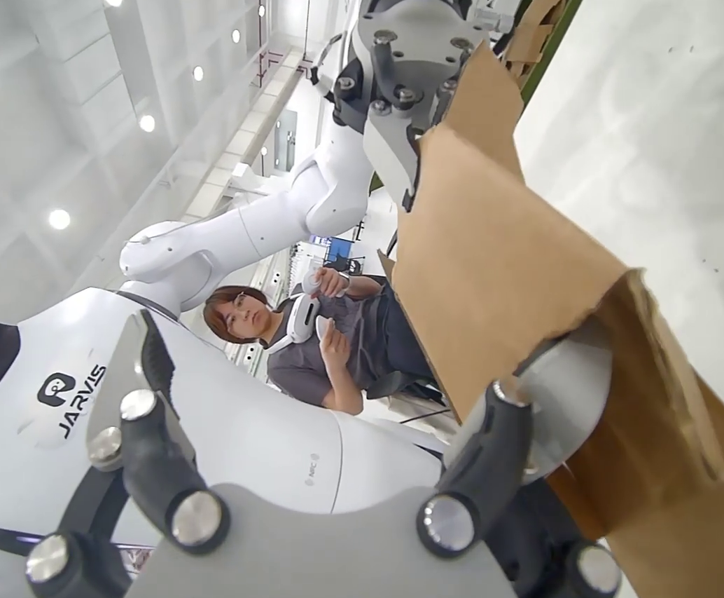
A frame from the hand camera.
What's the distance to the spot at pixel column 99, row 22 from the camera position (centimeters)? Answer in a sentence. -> The distance from the camera to the spot at pixel column 99, row 22 is 345.4 centimeters.
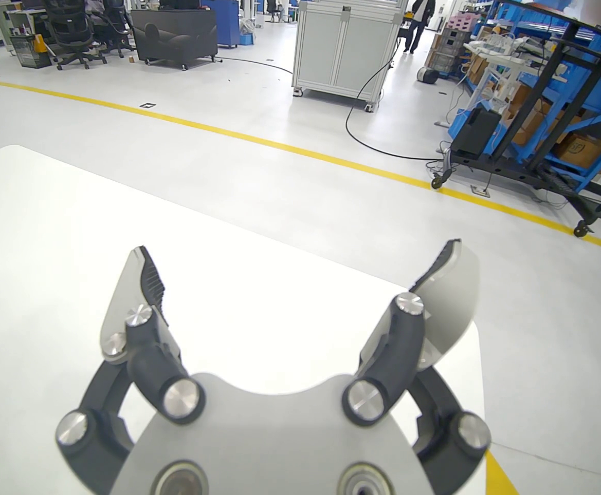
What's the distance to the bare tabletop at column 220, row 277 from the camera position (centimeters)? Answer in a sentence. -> The distance from the camera to the bare tabletop at column 220, row 277 is 34.0 centimeters.
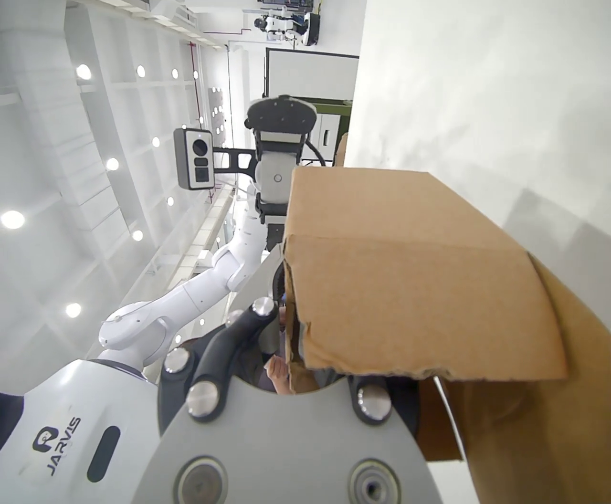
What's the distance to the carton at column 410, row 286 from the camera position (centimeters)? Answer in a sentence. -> The distance from the camera to the carton at column 410, row 286 is 6.3 centimeters.
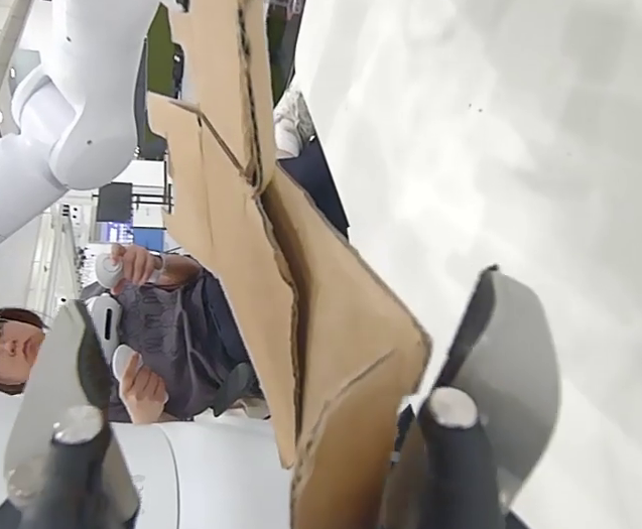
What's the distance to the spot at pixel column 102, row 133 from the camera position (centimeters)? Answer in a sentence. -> The distance from the camera to the spot at pixel column 102, row 133 is 47.4 centimeters.
